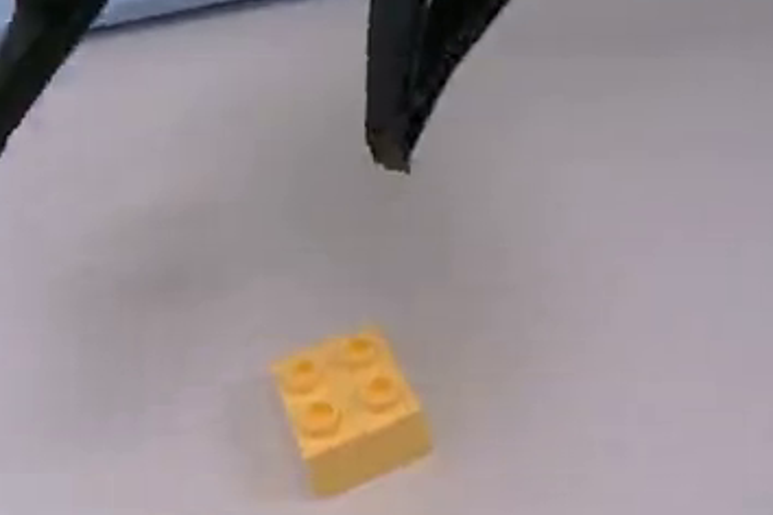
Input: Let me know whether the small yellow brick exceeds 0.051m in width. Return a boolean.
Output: false
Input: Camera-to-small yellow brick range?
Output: 0.217m
